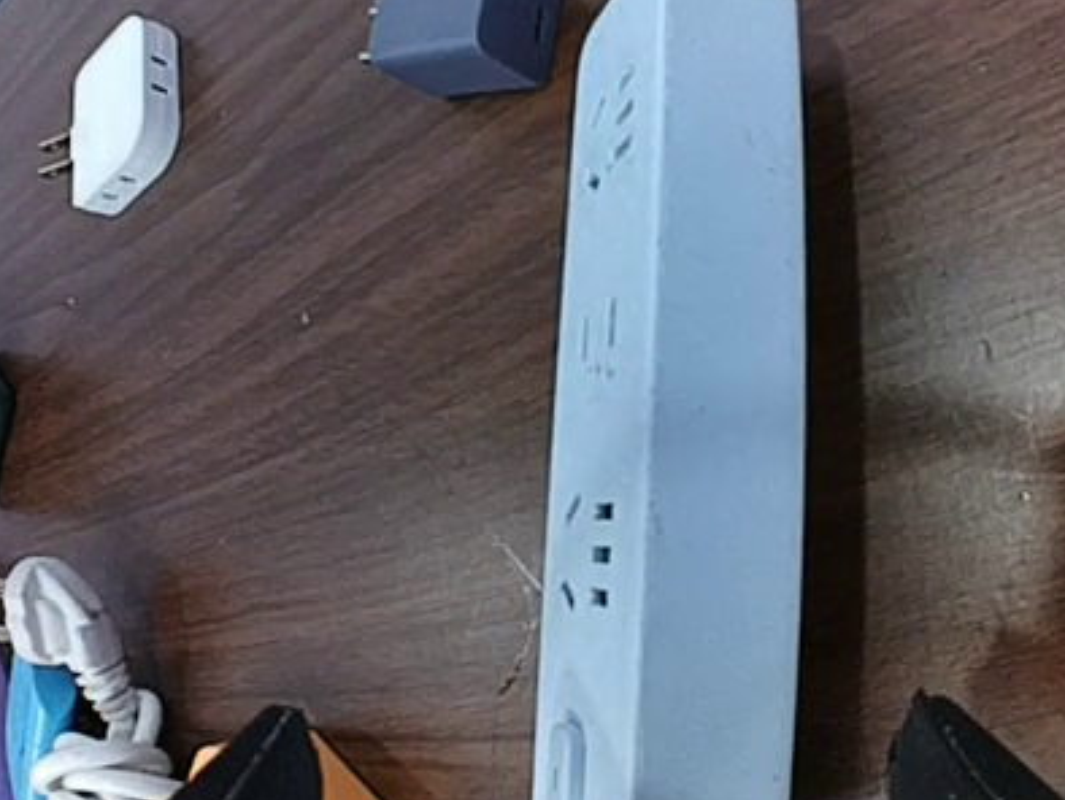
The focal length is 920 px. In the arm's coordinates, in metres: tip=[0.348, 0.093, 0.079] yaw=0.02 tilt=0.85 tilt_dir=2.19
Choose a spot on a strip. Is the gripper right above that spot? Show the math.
Strip: pixel (674, 412)
Spot straight below the gripper: (706, 717)
Offset right in the picture ≈ -0.003 m
Offset up in the picture ≈ 0.042 m
Picture right, in the arm's axes = (cos(yaw), sin(yaw)) = (cos(0.02), sin(0.02)) = (1.000, 0.020)
Picture up, in the arm's axes = (-sin(yaw), cos(yaw)) = (-0.020, 1.000)
Move = offset right × picture right + offset up × picture up = -0.003 × (1.000, 0.020) + 0.042 × (-0.020, 1.000) = (-0.004, 0.042) m
Goal = tip + move = (0.348, 0.093) + (-0.004, 0.042) = (0.344, 0.135) m
Length of the move = √((-0.004)² + 0.042²) = 0.042 m
Lined up (within 0.02 m)? 0.042 ≥ 0.02, so no
